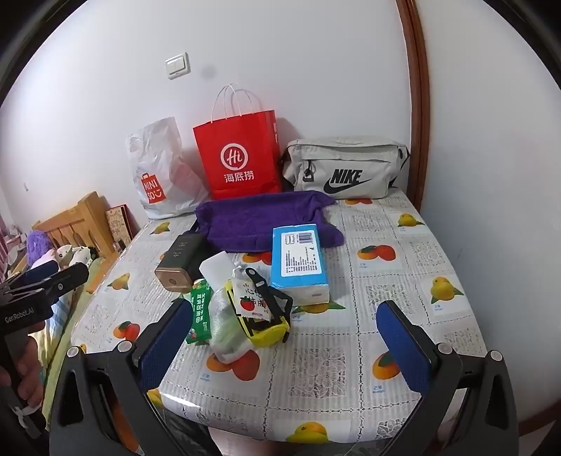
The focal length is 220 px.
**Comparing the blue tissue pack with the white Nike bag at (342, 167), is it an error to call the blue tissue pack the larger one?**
yes

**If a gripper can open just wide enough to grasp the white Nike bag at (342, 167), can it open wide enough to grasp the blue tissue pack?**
yes

